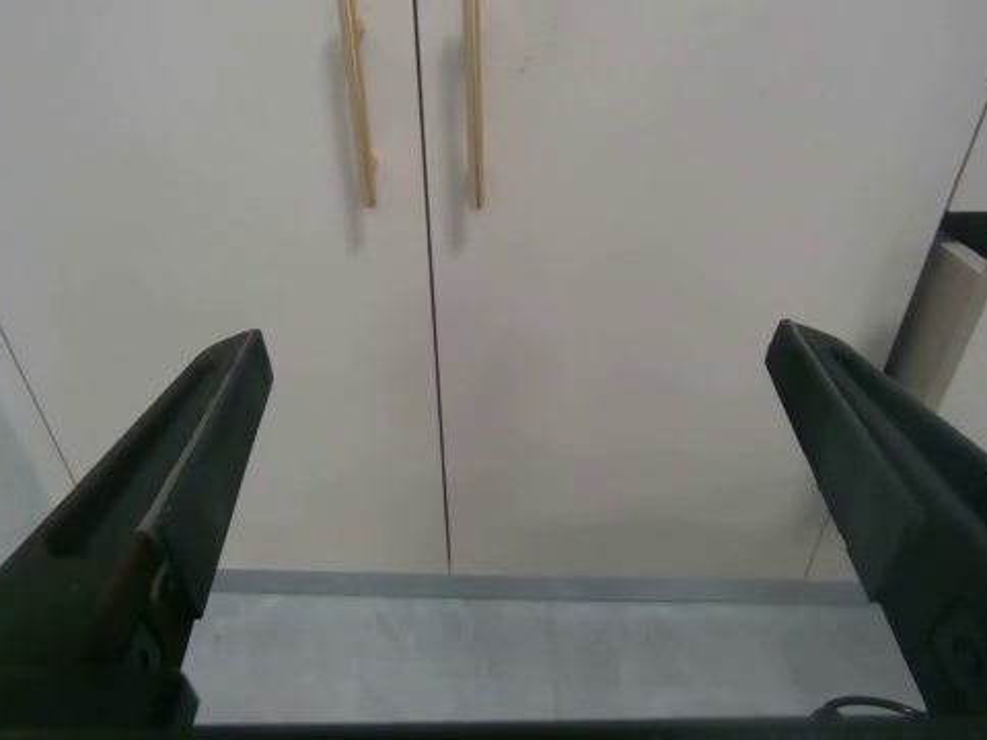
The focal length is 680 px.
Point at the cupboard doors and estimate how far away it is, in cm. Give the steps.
Pixel: (642, 268)
Endpoints: (436, 289), (911, 289)
Size in pixels = 911 - 436 = 475 px
Real size ~ 37.3 cm
Distance = focal length * real size / size in pixels = 680 * 37.3 / 475 = 53.4 cm
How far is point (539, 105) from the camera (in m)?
0.457
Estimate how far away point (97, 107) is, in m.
0.466
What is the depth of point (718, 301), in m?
0.538
